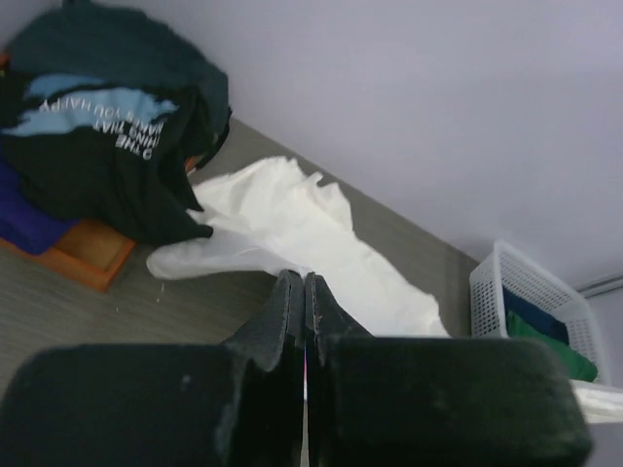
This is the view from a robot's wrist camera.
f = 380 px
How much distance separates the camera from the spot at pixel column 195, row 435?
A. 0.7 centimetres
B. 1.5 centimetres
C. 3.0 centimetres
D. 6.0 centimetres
C. 3.0 centimetres
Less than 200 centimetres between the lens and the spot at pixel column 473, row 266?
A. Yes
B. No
A. Yes
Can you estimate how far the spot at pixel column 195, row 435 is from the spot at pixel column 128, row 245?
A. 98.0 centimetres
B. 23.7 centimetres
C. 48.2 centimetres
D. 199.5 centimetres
C. 48.2 centimetres
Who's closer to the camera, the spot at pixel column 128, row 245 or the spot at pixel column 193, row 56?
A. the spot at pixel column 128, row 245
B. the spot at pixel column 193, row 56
A. the spot at pixel column 128, row 245
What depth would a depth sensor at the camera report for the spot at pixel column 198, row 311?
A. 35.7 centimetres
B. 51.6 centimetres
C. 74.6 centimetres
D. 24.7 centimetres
B. 51.6 centimetres
